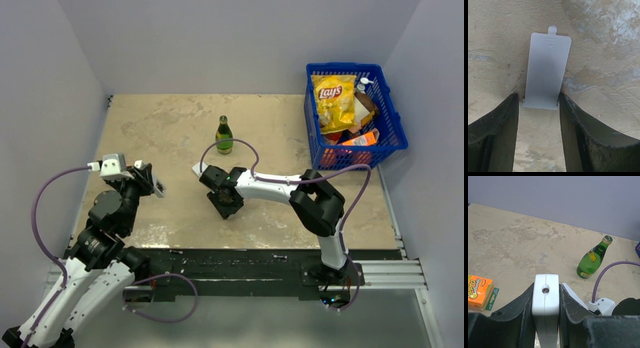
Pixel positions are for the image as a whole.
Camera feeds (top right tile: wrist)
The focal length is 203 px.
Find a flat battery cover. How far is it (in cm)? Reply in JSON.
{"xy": [547, 68], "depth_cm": 13.4}
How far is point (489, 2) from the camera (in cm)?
10.9
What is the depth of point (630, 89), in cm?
14.4
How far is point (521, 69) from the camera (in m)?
0.136
